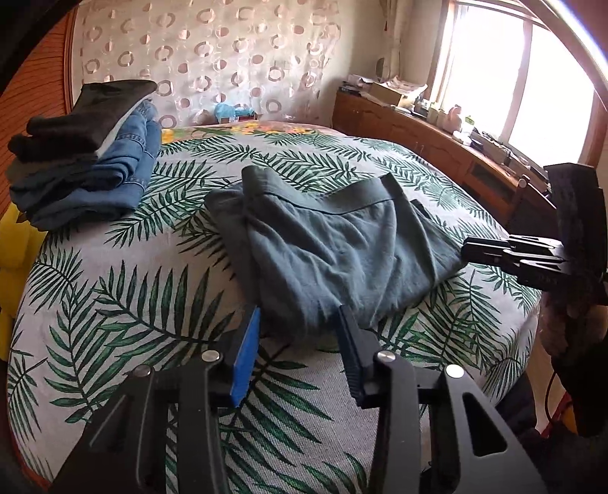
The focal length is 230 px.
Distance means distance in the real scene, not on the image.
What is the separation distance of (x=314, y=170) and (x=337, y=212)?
0.13 meters

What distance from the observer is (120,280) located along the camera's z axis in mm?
145

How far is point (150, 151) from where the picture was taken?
0.25 m

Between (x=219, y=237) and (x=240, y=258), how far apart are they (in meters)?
0.04

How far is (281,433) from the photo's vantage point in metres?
0.10

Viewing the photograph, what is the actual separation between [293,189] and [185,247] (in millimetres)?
104

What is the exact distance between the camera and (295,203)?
0.18m

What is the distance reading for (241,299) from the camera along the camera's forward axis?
15.5cm

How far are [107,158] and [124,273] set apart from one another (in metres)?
0.12

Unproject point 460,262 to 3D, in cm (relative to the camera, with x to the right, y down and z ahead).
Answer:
(15.8, 0.7, 19.0)

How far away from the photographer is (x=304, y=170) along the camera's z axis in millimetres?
303

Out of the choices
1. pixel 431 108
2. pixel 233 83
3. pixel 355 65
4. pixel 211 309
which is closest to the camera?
pixel 211 309

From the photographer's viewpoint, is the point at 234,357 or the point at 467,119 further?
the point at 467,119

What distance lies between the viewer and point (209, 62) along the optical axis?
128.5 centimetres

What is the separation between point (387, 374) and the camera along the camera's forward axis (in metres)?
0.07

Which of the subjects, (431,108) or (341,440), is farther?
(431,108)

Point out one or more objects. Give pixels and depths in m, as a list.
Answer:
- palm-leaf bedspread (125, 304): 0.133 m
- wooden sideboard (437, 144): 1.166 m

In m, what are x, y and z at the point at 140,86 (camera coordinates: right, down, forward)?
(-0.235, -0.251, 0.220)
